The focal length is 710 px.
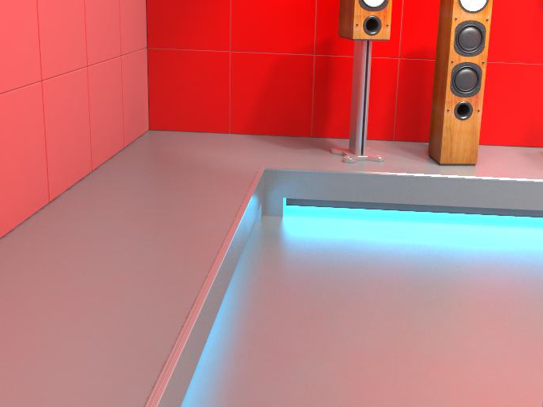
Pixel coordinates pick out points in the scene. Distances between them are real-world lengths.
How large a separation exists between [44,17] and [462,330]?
1.97m

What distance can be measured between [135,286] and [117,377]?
0.52 meters

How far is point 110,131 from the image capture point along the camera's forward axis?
12.0 feet

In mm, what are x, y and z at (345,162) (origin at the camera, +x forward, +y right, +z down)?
(3703, 391, -218)

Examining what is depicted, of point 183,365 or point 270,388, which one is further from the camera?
point 270,388

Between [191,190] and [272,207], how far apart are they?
0.58 metres

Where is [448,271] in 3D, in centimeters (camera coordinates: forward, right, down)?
(297, 75, 29)

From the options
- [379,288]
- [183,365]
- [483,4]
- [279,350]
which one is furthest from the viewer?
[483,4]

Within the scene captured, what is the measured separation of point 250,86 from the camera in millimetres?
4229

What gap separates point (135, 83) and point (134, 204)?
129cm

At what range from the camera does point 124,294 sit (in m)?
2.14

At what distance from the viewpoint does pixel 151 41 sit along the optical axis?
4211mm

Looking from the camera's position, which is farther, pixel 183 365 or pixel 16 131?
pixel 16 131

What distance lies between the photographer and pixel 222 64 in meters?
4.21

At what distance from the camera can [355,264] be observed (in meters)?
3.03

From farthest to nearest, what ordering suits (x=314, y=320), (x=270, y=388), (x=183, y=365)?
(x=314, y=320), (x=270, y=388), (x=183, y=365)

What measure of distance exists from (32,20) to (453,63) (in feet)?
6.57

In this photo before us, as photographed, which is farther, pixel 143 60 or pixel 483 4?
pixel 143 60

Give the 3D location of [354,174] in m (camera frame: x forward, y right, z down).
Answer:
(3.51, 0.41, -0.15)

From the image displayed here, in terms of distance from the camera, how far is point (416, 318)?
2.56 meters

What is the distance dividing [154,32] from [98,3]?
0.84 metres

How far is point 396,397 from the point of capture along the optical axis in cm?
208

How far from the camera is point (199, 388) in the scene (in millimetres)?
2117
